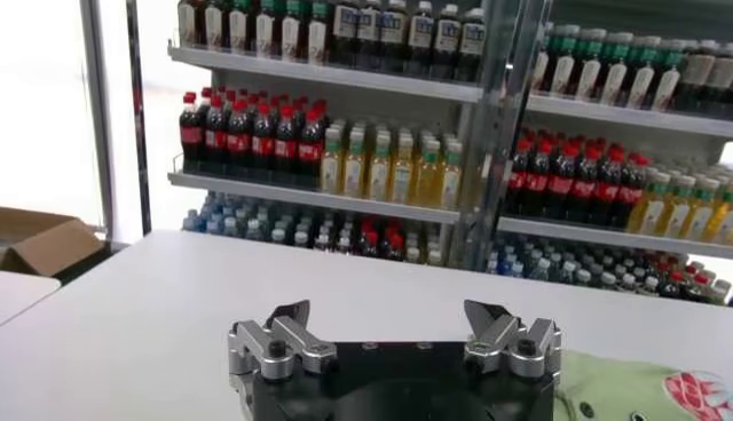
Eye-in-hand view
1. Let me check the distance from pixel x=250, y=100 to pixel x=404, y=113. (in inches)
Around 21.4 in.
2. Depth check: which is nearer the camera, pixel x=418, y=255 or pixel x=181, y=212?
Pixel x=418, y=255 is closer to the camera.
3. What is the depth value of pixel x=404, y=113? (in inches)
Its depth is about 54.4 in.
4. Check whether the distance from the camera to pixel x=517, y=37 is below 50 in. Return a boolean.
True
